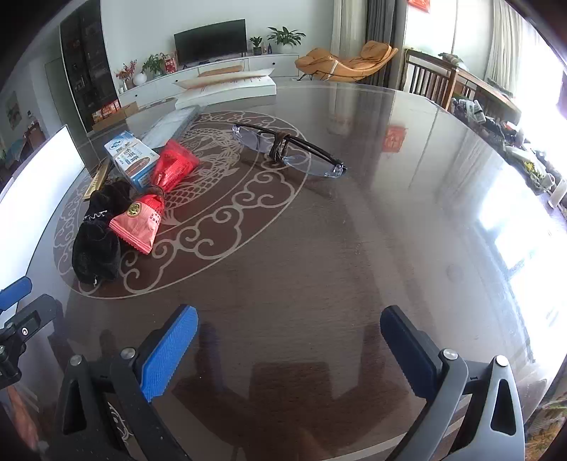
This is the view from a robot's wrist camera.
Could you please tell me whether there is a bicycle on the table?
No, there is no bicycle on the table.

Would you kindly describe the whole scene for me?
A glossy dark table with a decorative swirl pattern fills most of the view, holding a pair of glasses, a red packet, a dark bundled item and a few other small things. Behind it are a tan lounge chair, a long white cabinet with a screen and plants, and curtains near a bright window. Black gripper fingers, one with a visible blue pad, reach in from the bottom edge.

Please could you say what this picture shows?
The picture shows a robot-style gripper over a shiny dark table with a few small items on it, in a bright living space.

How far is the spot at pixel (222, 376) from me, looking through this camera, in cm? Answer in a sentence.
The spot at pixel (222, 376) sits about 10.1 centimeters away.

The red snack packet at (139, 222) vs the spot at pixel (236, 156), which is nearer the lens? Tell me briefly.
the red snack packet at (139, 222)

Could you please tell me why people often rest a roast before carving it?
Resting a roast helps it keep more of its juices when it is carved.

